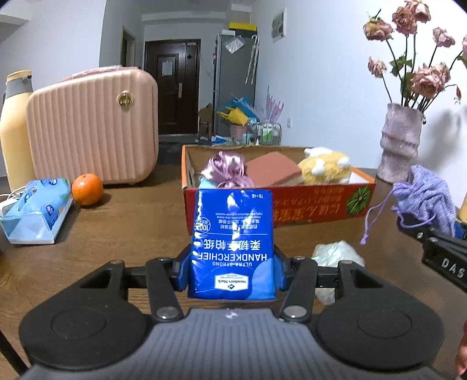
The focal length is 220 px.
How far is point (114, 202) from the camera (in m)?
0.363
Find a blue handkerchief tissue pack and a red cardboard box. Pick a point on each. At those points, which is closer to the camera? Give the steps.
Blue handkerchief tissue pack: at (231, 242), depth ≈ 12.9 cm
Red cardboard box: at (306, 204), depth ≈ 31.1 cm
Compare the depths: 12.9 < 31.1
Closer to the camera: blue handkerchief tissue pack
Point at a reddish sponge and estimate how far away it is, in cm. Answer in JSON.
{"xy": [273, 169], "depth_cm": 32.5}
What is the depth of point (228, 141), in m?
2.799
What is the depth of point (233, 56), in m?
2.520
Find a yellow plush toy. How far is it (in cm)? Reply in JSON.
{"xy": [325, 167], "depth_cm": 32.0}
